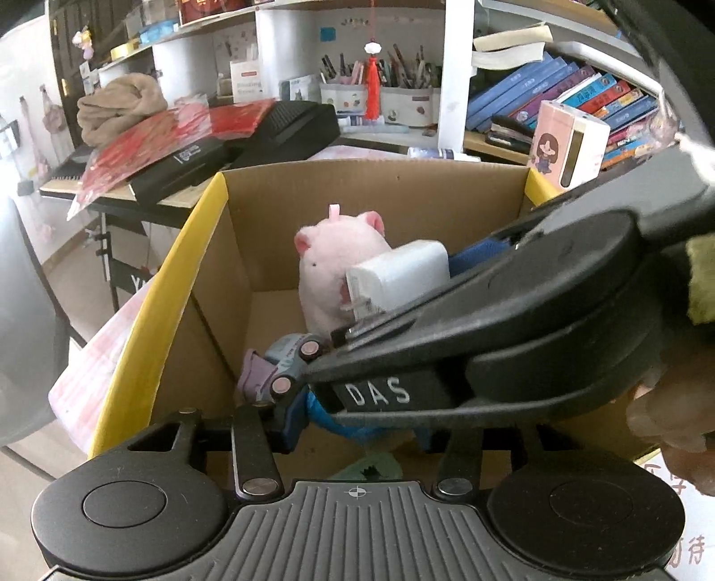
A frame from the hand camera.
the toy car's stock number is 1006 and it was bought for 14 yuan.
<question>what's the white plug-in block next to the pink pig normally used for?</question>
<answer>charging electronic devices</answer>
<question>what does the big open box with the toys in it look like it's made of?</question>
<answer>it looks like it's made of cardboard.</answer>
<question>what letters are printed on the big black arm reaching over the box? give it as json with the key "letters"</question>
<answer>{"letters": "DAS"}</answer>
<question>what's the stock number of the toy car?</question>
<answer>the toy car's stock number is 1006.</answer>
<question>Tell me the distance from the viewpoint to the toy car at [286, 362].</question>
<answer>0.189 m</answer>
